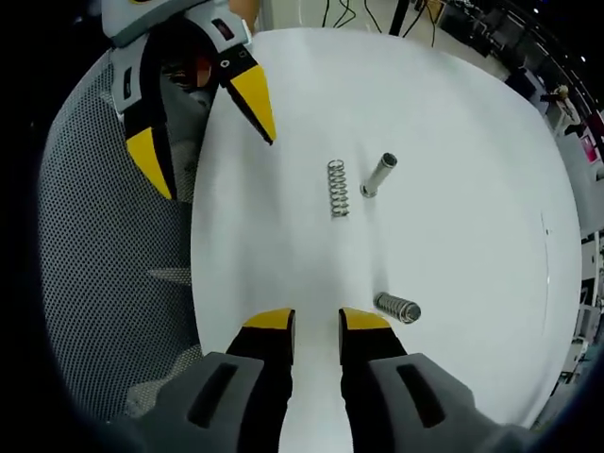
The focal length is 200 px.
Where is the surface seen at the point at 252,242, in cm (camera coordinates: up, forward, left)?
(-1.6, 17.2, 5.1)

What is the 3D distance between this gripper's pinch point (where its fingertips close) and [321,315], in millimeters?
35

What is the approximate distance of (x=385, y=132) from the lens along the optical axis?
201 millimetres

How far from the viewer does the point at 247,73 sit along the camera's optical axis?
89 millimetres

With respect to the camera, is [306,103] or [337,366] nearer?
[337,366]

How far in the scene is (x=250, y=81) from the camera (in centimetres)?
9.1

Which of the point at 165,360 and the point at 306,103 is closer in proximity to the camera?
the point at 165,360

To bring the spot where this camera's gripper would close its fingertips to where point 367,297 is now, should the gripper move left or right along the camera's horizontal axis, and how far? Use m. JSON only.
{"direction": "right", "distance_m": 0.046}

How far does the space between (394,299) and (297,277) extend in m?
0.081

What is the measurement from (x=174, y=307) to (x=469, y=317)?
324 mm

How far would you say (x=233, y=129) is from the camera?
0.664 feet

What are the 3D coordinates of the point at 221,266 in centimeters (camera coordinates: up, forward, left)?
(-3.9, 16.7, 8.0)

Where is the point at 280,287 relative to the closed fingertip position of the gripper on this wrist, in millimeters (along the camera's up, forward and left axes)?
(8, 37, 28)

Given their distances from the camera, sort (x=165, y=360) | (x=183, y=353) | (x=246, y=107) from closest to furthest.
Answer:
1. (x=246, y=107)
2. (x=165, y=360)
3. (x=183, y=353)

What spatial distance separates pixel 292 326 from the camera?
0.094 meters

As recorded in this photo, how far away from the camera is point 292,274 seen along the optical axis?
0.165 m

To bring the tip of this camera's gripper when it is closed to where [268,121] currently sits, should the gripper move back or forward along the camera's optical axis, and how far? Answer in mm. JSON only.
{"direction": "back", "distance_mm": 22}

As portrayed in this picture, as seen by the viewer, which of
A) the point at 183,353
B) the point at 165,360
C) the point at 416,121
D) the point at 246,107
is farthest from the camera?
the point at 416,121

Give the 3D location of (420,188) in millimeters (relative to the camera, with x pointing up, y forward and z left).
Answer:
(37, 185, -116)

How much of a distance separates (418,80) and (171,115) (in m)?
0.366

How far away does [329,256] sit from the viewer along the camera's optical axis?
169 millimetres

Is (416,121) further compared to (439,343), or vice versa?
(416,121)

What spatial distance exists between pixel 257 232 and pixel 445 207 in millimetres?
196

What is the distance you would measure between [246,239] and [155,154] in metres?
0.109

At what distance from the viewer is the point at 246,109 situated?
0.103 m

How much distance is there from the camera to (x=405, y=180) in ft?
0.611

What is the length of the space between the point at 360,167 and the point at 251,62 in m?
0.139
